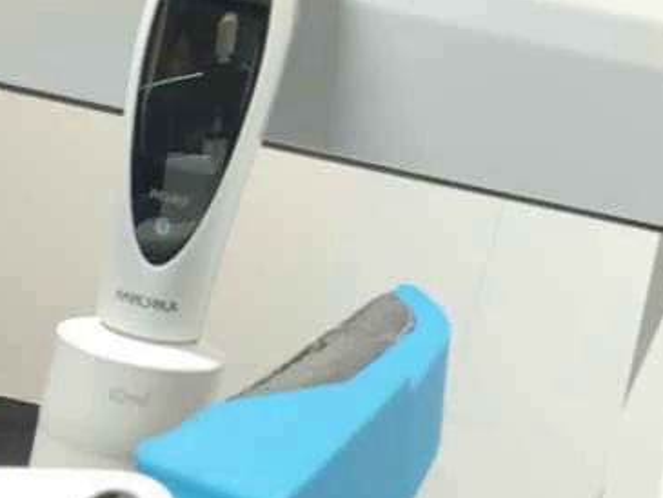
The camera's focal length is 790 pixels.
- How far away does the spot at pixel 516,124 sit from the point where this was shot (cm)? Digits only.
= 18.9
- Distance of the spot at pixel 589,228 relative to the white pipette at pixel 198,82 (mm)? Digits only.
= 178
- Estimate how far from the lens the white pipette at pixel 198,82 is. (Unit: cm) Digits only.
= 16.3
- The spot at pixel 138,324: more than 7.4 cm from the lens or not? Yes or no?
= Yes.
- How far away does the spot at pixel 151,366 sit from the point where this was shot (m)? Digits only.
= 0.161
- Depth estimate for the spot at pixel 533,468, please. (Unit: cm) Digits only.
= 30.6
